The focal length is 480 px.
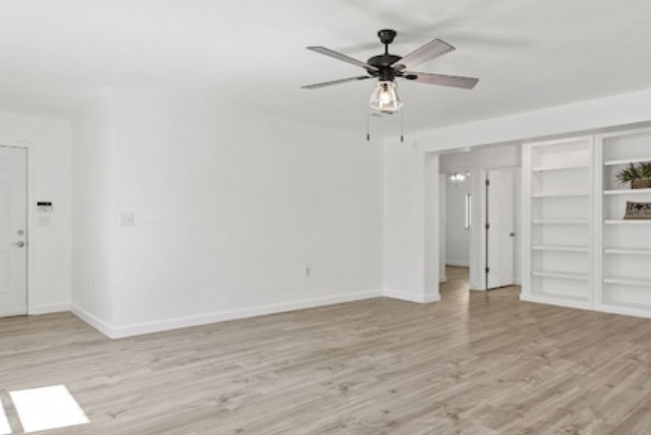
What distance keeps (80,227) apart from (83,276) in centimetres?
61

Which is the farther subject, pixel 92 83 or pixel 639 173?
pixel 639 173

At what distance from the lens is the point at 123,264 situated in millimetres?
5124

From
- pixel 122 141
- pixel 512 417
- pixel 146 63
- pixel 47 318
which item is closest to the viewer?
pixel 512 417

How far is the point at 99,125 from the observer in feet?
17.9

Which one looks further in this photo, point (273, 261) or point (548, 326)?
point (273, 261)

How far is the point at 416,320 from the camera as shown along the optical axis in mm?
5644

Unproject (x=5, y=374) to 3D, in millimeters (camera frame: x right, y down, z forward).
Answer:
(-2487, 1231, 4012)

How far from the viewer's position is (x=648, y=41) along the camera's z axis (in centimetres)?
332

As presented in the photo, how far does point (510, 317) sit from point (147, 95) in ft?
15.9

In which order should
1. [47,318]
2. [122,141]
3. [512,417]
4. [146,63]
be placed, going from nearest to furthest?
[512,417] → [146,63] → [122,141] → [47,318]

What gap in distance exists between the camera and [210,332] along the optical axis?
17.1 feet

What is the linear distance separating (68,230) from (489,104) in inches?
217

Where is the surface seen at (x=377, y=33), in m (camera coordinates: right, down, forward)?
(0.37, -1.27, 3.32)

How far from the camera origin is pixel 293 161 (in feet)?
21.0

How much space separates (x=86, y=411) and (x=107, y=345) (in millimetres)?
1684

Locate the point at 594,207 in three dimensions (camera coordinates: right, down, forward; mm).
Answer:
(3582, -131, 6055)

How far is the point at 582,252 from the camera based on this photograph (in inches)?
255

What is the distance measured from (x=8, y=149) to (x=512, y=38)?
597 cm

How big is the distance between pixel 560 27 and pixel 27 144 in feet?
20.3

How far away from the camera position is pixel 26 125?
6.36 meters

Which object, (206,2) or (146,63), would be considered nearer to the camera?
(206,2)

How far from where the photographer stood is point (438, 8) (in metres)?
2.90
